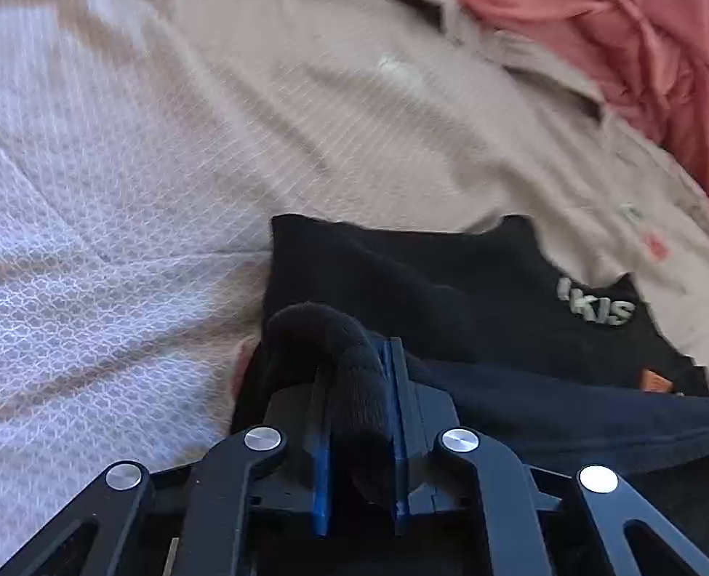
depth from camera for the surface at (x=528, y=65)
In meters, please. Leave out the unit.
0.37

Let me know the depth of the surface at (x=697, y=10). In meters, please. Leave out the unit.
0.37

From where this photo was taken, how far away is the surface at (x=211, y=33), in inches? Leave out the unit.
8

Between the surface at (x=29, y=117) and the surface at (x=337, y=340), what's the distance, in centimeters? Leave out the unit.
15

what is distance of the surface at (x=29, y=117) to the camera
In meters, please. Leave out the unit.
0.14

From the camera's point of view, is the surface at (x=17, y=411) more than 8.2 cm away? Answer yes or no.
Yes.

